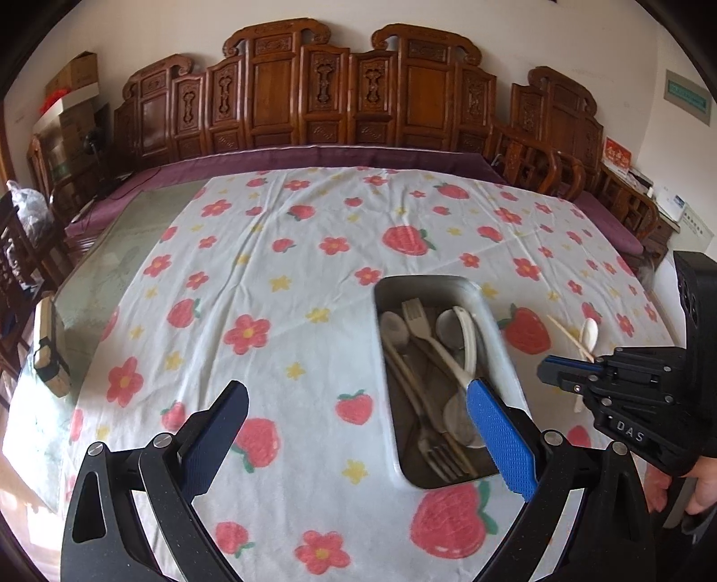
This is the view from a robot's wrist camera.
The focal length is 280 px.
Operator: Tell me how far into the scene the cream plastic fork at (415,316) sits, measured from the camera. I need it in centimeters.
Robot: about 31.1 centimeters
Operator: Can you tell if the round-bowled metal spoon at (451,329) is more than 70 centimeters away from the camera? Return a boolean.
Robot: false
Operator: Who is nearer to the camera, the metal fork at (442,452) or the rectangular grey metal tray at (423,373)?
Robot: the metal fork
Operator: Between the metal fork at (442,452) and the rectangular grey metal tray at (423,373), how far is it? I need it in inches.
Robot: about 3.4 inches
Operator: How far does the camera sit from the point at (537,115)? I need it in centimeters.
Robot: about 94.1 centimeters
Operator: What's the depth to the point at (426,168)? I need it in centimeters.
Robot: about 93.2 centimeters
